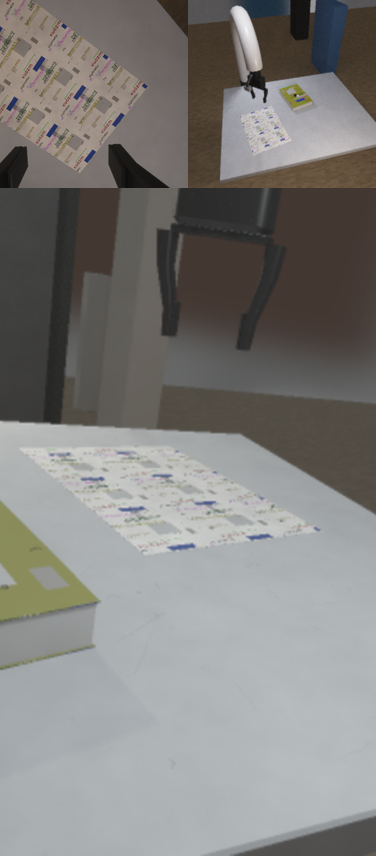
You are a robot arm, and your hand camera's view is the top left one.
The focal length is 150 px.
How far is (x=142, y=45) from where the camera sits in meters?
0.281

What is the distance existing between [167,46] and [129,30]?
0.074m

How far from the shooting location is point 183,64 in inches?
11.72

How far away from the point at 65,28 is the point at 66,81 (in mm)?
90

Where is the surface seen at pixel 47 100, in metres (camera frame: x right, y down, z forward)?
(-0.085, 0.012, 0.267)

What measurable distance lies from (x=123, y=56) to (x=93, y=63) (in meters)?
0.053

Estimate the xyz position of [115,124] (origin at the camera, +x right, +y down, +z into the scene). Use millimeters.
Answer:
(38, 56, 293)

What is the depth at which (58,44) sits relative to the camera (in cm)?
25.7

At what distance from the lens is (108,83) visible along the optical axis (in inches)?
11.05

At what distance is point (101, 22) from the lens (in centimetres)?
26.4

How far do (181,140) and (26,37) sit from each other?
0.343 m

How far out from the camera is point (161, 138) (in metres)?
0.312

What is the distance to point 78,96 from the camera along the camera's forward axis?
0.275 m

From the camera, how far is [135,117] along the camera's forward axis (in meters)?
0.298

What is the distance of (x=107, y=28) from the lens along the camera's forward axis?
267mm

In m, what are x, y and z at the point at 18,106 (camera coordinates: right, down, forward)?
(-0.140, 0.023, 0.259)
